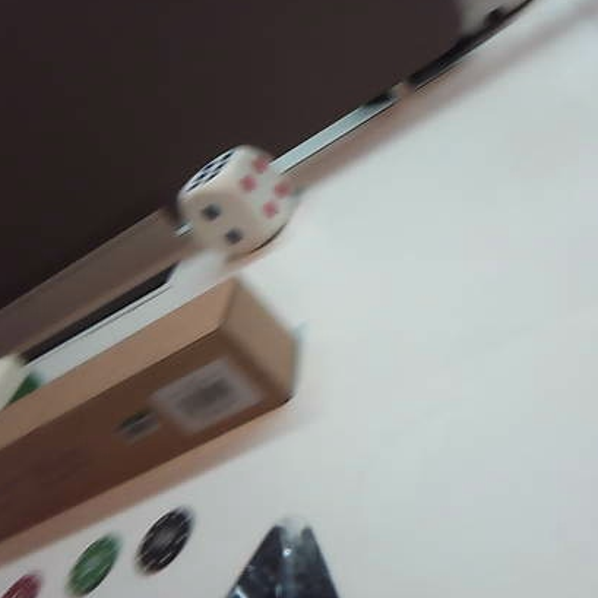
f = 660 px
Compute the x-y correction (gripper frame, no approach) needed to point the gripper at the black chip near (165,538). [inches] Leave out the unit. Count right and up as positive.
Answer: -4.0, -9.6
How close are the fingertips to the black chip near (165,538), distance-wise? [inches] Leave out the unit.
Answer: 12.5
